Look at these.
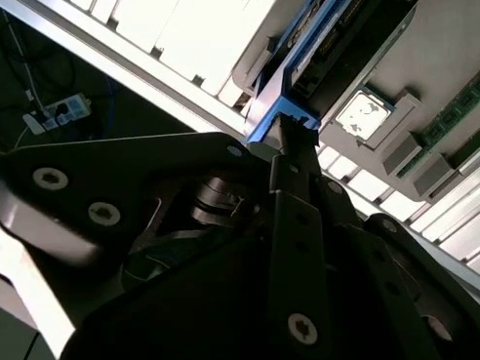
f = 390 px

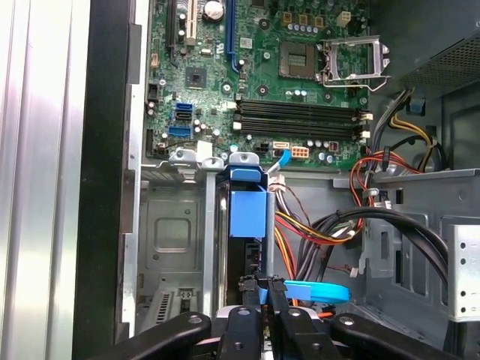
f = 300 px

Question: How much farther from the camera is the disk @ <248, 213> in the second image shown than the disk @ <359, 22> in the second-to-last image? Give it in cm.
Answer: 3.2 cm

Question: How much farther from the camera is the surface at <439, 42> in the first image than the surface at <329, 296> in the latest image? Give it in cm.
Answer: 9.6 cm

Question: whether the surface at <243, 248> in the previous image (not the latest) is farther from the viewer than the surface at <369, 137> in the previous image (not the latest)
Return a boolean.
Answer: false

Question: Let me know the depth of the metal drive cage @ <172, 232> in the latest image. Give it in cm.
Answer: 31.7 cm

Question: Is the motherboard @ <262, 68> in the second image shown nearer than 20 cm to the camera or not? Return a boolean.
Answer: false

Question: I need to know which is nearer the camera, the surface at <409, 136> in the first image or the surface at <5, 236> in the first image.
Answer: the surface at <5, 236> in the first image

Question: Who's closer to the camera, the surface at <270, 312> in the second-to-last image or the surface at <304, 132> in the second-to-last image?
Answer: the surface at <270, 312> in the second-to-last image

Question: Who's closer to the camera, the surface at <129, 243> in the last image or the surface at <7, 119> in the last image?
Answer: the surface at <129, 243> in the last image

